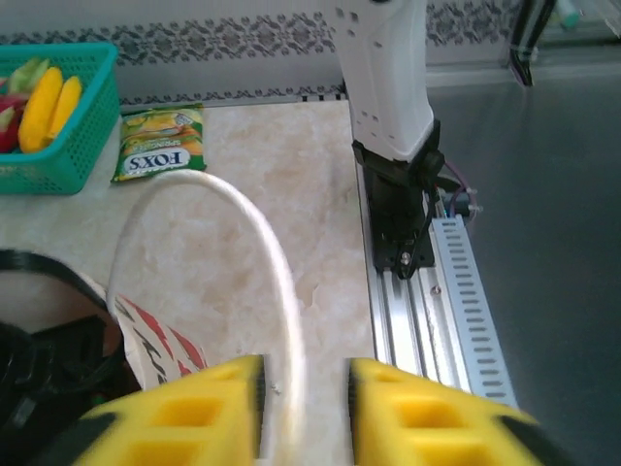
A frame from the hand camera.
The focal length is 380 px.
Query: How far does the camera sit from point <232, 50>? (Unit: inches)
Result: 26.0 in
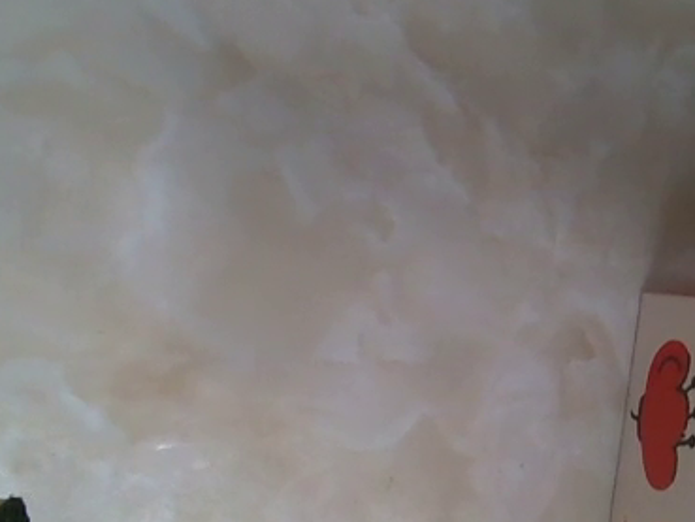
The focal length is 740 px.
Query: How far does the camera sit from point <515, 443>? (Unit: inches)
Result: 8.1 in
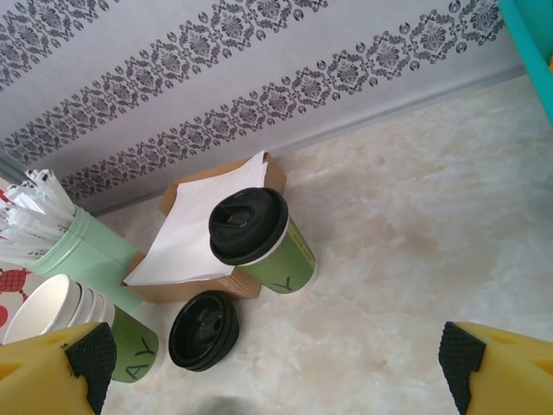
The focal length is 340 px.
Query: How far does the camera sit from point <126, 175>? (Unit: inches)
Result: 29.6 in
